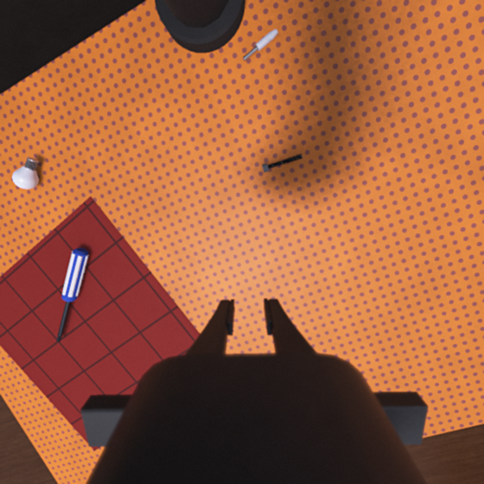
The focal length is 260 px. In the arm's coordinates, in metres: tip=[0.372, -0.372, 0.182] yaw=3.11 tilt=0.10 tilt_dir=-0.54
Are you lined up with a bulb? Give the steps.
Bulb: at (27, 175)
Where the gripper would land: (260, 242)
Offset right in the image ≈ -0.277 m
Offset up in the image ≈ 0.086 m
Image right, in the arm's axes = (cos(yaw), sin(yaw)) = (cos(3.11), sin(3.11)) = (-1.000, 0.032)
Image up, in the arm's axes = (-sin(yaw), cos(yaw)) = (-0.032, -1.000)
Move = offset right × image right + offset up × image up = -0.277 × (-1.000, 0.032) + 0.086 × (-0.032, -1.000) = (0.274, -0.095) m
New position = tip + move = (0.372, -0.372) + (0.274, -0.095) = (0.646, -0.467) m
Distance to move = √(0.274² + (-0.095)²) = 0.290 m
Lined up (within 0.02 m)? 0.290 ≥ 0.02, so no
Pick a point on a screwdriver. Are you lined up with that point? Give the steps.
Screwdriver: at (73, 283)
Where the gripper would land: (260, 242)
Offset right in the image ≈ -0.241 m
Offset up in the image ≈ -0.050 m
Image right, in the arm's axes = (cos(yaw), sin(yaw)) = (cos(3.11), sin(3.11)) = (-1.000, 0.032)
Image up, in the arm's axes = (-sin(yaw), cos(yaw)) = (-0.032, -1.000)
Move = offset right × image right + offset up × image up = -0.241 × (-1.000, 0.032) + (-0.050) × (-0.032, -1.000) = (0.243, 0.042) m
New position = tip + move = (0.372, -0.372) + (0.243, 0.042) = (0.615, -0.330) m
Distance to move = √(0.243² + 0.042²) = 0.247 m
Lined up (within 0.02 m)? 0.247 ≥ 0.02, so no
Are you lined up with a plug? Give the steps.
Plug: at (262, 43)
Where the gripper would land: (260, 242)
Offset right in the image ≈ 0.004 m
Offset up in the image ≈ 0.210 m
Image right, in the arm's axes = (cos(yaw), sin(yaw)) = (cos(3.11), sin(3.11)) = (-1.000, 0.032)
Image up, in the arm's axes = (-sin(yaw), cos(yaw)) = (-0.032, -1.000)
Move = offset right × image right + offset up × image up = 0.004 × (-1.000, 0.032) + 0.210 × (-0.032, -1.000) = (-0.011, -0.210) m
New position = tip + move = (0.372, -0.372) + (-0.011, -0.210) = (0.361, -0.582) m
Distance to move = √((-0.011)² + (-0.210)²) = 0.210 m
Lined up (within 0.02 m)? 0.210 ≥ 0.02, so no
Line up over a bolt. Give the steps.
Bolt: at (280, 162)
Where the gripper would land: (260, 242)
Offset right in the image ≈ 0.023 m
Offset up in the image ≈ 0.092 m
Image right, in the arm's axes = (cos(yaw), sin(yaw)) = (cos(3.11), sin(3.11)) = (-1.000, 0.032)
Image up, in the arm's axes = (-sin(yaw), cos(yaw)) = (-0.032, -1.000)
Move = offset right × image right + offset up × image up = 0.023 × (-1.000, 0.032) + 0.092 × (-0.032, -1.000) = (-0.026, -0.091) m
New position = tip + move = (0.372, -0.372) + (-0.026, -0.091) = (0.346, -0.463) m
Distance to move = √((-0.026)² + (-0.091)²) = 0.095 m
Lined up before moving (within 0.02 m)? 0.095 ≥ 0.02, so no
